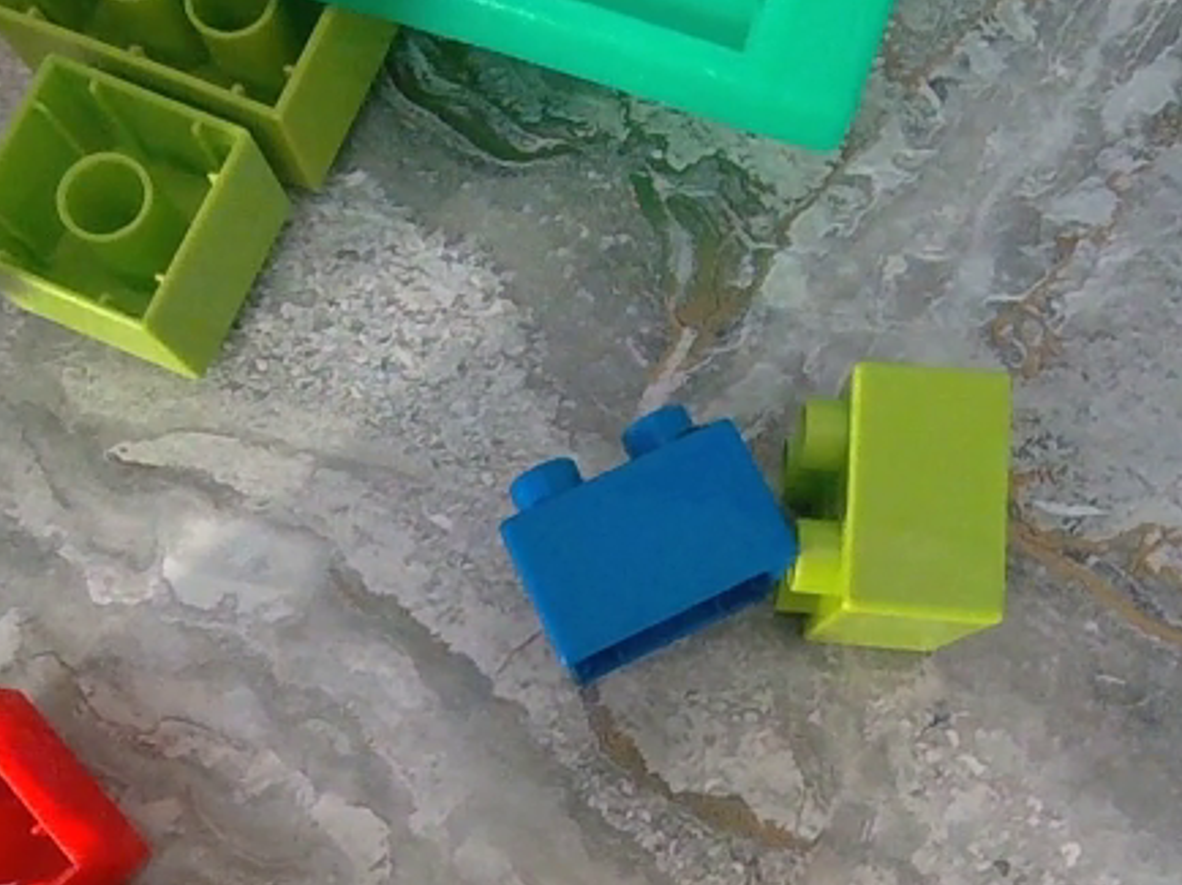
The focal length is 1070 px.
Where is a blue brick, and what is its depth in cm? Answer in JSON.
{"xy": [649, 537], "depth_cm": 12.8}
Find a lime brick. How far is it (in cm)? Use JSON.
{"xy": [905, 505], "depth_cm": 12.8}
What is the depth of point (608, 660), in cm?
14.9
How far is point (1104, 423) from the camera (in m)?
0.16
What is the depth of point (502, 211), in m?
0.17
